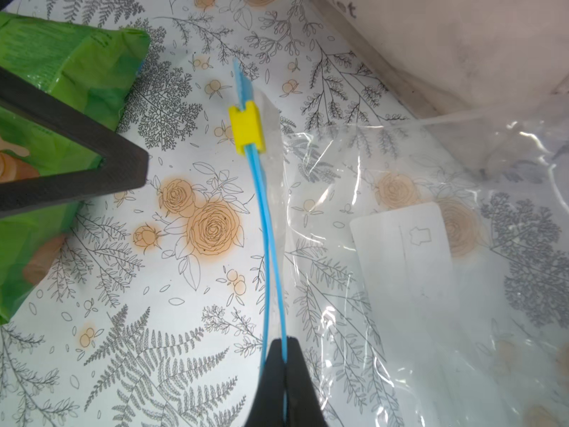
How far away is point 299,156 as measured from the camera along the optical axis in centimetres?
19.2

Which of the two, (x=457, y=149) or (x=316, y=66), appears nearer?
(x=457, y=149)

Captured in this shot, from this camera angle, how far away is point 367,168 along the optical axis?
0.18m

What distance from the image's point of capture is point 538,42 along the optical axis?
0.380 ft

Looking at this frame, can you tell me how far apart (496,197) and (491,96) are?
0.07 meters

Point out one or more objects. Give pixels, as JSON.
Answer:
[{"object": "yellow slider", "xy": [247, 128]}, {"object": "clear zip-top bag", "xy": [416, 258]}]

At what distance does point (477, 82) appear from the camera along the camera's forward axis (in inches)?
5.54

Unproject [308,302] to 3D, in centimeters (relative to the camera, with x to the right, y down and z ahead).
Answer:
(1.7, 5.9, 16.9)

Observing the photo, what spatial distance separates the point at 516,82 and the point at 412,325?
0.14m

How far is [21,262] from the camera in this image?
0.15 meters

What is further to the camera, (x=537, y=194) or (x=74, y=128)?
(x=537, y=194)

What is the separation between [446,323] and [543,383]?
0.06 m

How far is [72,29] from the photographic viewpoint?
0.17 metres

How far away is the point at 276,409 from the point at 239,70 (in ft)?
0.75

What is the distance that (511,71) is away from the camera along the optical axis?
129 mm

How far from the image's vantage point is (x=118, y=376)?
0.562ft

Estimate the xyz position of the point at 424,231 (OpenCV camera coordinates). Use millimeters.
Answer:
(99, 12, 171)
